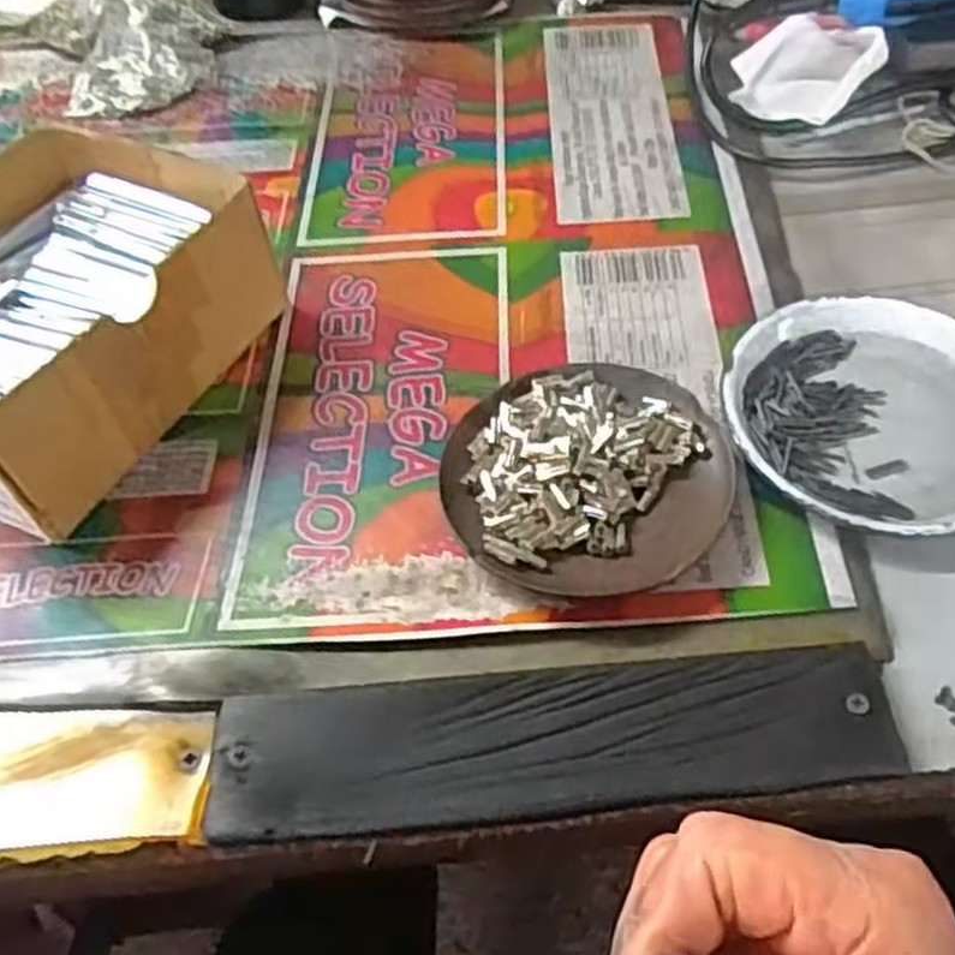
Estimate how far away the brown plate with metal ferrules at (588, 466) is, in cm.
38.1
